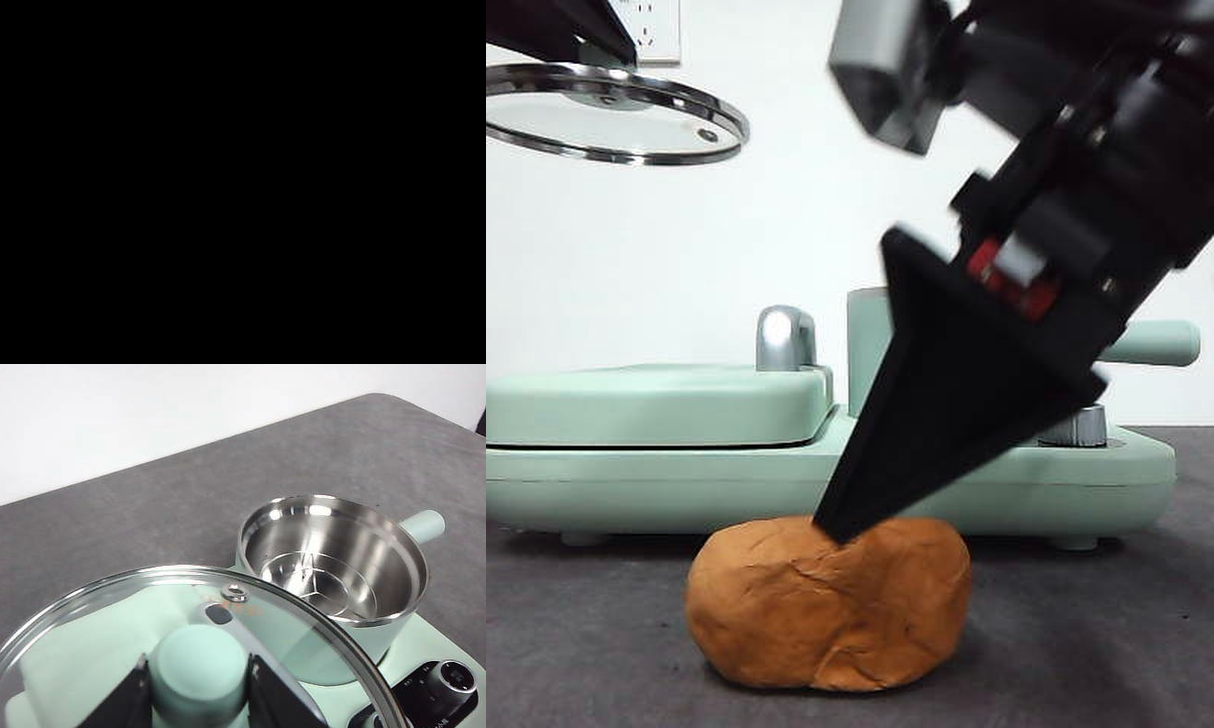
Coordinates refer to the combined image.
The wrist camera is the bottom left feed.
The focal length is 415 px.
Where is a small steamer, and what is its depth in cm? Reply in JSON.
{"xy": [330, 568], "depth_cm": 40.7}
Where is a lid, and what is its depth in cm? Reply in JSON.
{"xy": [175, 673], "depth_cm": 11.1}
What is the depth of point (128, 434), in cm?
64.8
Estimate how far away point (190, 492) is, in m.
0.640
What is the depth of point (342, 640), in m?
0.179
